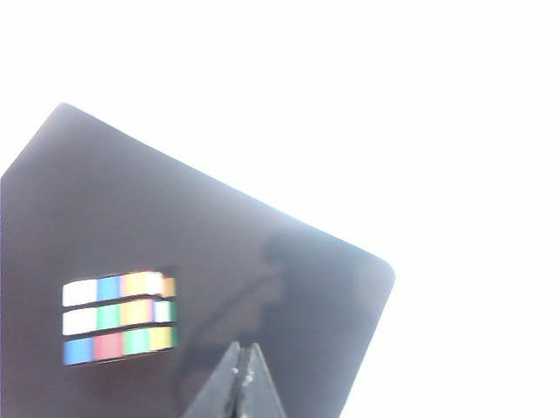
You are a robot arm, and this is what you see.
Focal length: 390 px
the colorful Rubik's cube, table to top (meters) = 0.059
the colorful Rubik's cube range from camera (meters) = 0.271
